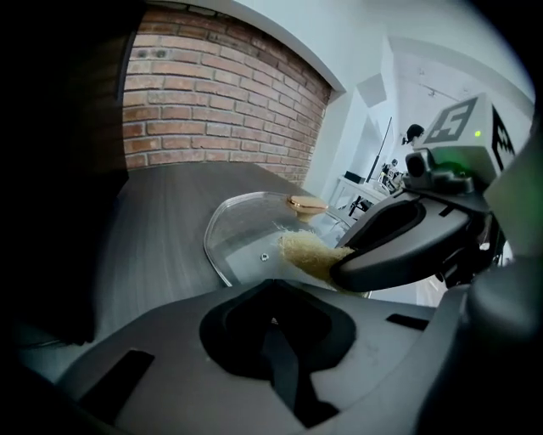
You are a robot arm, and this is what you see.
the spot at (190, 225) vs the spot at (258, 268) nearer	The spot at (258, 268)
distance the spot at (190, 225) to the spot at (258, 268)	13.7 cm
the spot at (240, 121) farther than the spot at (271, 276) by	36.9 cm
dist the spot at (271, 276) to the spot at (240, 121)	66.7 cm
nearest to cam (the spot at (176, 187)|the spot at (315, 255))	The spot at (315, 255)
camera-to-spot at (353, 125) distance	80.5 cm
